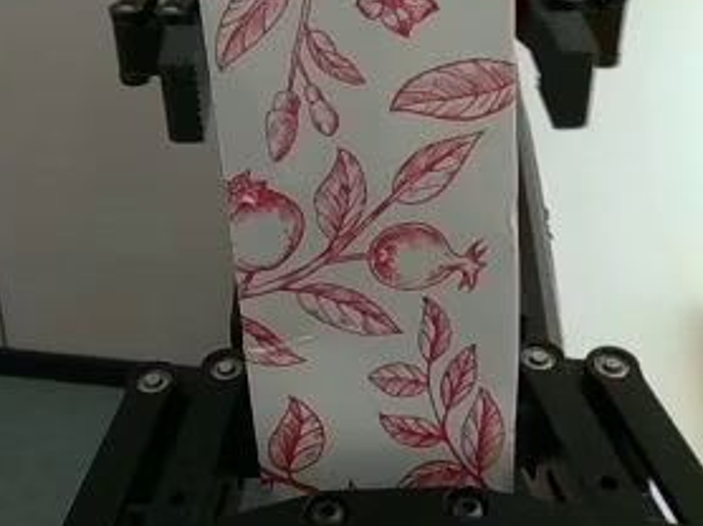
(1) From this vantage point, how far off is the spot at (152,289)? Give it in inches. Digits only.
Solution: 47.2
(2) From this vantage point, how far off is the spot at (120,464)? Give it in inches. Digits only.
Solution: 5.5
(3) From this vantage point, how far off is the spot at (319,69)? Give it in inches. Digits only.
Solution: 4.5
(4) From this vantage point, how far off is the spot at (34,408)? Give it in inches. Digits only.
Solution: 50.0
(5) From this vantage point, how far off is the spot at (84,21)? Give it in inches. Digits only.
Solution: 38.1
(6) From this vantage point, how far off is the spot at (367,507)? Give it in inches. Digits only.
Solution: 5.0
